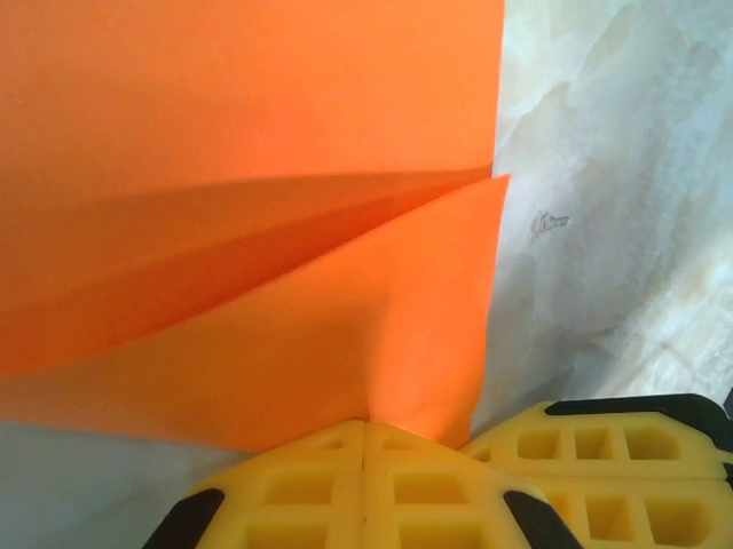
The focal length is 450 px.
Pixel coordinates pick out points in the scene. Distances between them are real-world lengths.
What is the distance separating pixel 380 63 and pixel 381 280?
0.036 metres

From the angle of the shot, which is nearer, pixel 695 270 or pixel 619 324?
pixel 619 324

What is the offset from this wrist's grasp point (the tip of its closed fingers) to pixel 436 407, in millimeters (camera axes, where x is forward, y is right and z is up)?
(10, 17, 4)

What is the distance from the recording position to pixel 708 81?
0.421ft

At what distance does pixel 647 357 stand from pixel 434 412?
0.408ft

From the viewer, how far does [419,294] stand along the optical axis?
0.291 feet

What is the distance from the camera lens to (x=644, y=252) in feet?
0.472

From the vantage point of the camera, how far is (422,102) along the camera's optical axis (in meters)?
0.074

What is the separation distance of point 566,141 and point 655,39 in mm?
36

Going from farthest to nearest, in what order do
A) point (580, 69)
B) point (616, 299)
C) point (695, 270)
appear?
point (695, 270)
point (616, 299)
point (580, 69)

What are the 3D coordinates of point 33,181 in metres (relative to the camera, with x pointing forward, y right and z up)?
(0.049, -0.036, 0.011)

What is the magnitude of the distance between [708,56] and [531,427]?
0.113 m

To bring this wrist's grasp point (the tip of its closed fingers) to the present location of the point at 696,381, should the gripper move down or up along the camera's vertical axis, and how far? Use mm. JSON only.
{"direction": "down", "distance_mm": 21}

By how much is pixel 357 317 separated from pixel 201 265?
0.099 ft

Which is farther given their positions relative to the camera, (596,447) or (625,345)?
(625,345)

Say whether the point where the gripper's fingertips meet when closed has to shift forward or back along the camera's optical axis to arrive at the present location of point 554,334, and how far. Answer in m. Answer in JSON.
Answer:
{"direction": "forward", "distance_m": 0.035}

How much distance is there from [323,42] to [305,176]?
18 mm

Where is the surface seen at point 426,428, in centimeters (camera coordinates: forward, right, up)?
(10.4, 1.6, -3.5)

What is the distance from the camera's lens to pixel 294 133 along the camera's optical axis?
0.064 m

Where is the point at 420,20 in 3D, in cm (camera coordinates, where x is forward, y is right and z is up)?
(6.9, 1.0, 4.0)

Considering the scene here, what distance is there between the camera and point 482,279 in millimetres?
99

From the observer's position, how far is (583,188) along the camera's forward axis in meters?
0.111

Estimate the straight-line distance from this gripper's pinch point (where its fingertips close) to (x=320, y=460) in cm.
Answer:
2.2

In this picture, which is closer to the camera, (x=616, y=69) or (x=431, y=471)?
(x=431, y=471)

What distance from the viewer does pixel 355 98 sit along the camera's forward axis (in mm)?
67

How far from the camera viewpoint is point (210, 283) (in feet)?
0.213

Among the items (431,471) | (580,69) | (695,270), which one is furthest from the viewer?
(695,270)
